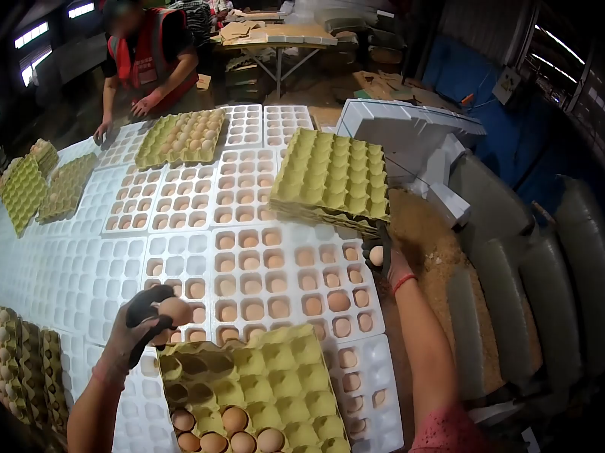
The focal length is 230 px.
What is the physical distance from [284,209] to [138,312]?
15.19 inches

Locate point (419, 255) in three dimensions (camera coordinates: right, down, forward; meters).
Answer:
(0.706, 0.175, 1.272)

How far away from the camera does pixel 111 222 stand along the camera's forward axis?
1.705ft

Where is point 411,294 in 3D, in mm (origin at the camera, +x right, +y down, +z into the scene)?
(196, 123, 374)

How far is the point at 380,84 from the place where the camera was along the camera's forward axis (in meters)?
2.381

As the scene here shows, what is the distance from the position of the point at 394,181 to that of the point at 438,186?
38.2 centimetres

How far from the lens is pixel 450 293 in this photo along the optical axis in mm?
1147

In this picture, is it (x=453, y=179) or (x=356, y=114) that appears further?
(x=453, y=179)

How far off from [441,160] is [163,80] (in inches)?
69.09

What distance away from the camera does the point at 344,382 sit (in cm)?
38.4

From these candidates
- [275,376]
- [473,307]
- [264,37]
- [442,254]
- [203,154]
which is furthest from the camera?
[264,37]

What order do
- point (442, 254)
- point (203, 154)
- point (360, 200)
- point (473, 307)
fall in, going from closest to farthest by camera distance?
point (360, 200)
point (203, 154)
point (473, 307)
point (442, 254)

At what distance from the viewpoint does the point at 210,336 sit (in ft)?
1.317

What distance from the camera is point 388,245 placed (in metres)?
0.452

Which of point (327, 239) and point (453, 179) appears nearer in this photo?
point (327, 239)

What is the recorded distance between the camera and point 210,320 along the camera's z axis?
0.419m

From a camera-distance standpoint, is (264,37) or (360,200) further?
(264,37)

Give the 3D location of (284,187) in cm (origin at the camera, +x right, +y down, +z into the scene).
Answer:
(-4.1, -9.1, 53.2)

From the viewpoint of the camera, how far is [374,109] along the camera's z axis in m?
1.035

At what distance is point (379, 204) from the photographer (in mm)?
516

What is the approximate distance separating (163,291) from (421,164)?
5.940 ft

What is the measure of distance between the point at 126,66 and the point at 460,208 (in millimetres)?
1997

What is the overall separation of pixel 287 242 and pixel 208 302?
22.7 cm
